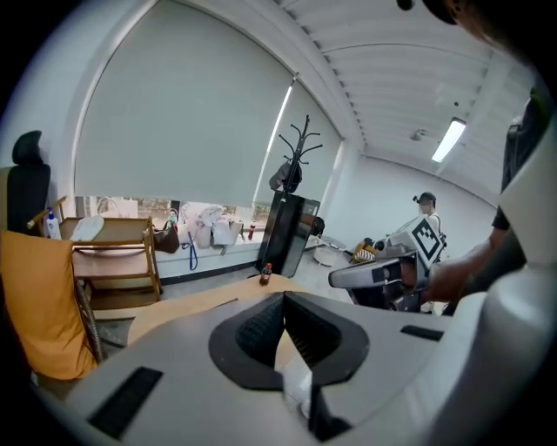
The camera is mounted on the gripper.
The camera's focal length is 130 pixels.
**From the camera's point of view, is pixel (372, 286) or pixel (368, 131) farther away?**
I think pixel (368, 131).

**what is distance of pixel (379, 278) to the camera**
Roughly 0.149 metres from the viewpoint.

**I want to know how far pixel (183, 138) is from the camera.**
Somewhere near 0.789 metres.

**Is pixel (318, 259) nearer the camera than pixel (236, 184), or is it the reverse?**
Pixel (236, 184) is nearer.

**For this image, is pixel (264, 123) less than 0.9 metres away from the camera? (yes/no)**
no

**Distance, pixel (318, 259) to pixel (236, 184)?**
That's roughly 1.878 metres.

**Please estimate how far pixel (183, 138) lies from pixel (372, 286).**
About 1.350 metres.

